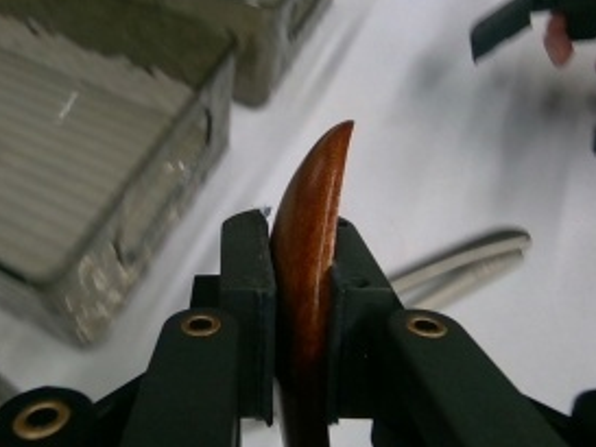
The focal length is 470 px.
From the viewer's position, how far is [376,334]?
7.7cm

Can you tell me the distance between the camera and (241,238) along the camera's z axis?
0.095 metres

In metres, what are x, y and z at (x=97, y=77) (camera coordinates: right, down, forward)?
(-0.130, -0.095, 0.291)

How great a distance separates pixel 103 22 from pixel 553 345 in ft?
0.962

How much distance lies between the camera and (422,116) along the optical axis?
0.330 meters

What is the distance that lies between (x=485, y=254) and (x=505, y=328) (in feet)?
0.130

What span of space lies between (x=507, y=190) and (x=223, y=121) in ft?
0.586

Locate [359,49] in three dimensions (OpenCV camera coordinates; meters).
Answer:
(0.045, -0.130, 0.359)

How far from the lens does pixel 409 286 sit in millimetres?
253

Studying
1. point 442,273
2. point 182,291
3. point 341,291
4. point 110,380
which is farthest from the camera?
point 442,273

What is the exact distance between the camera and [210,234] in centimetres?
25.5

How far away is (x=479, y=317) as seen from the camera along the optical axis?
0.255m

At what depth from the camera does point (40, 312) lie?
7.18 inches

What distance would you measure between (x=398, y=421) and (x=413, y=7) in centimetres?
39.3

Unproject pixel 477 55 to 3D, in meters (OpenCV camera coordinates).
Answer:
(0.108, -0.103, 0.302)

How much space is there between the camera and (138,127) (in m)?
0.285

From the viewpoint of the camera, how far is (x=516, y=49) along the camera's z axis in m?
0.384

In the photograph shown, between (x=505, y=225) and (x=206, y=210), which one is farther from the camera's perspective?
(x=505, y=225)

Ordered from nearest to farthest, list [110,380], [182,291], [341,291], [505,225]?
[341,291] < [110,380] < [182,291] < [505,225]

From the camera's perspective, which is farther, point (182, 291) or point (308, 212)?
point (182, 291)

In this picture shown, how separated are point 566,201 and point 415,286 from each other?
0.123 metres

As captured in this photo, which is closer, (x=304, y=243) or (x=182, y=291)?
(x=304, y=243)

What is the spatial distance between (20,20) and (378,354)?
1.021 feet
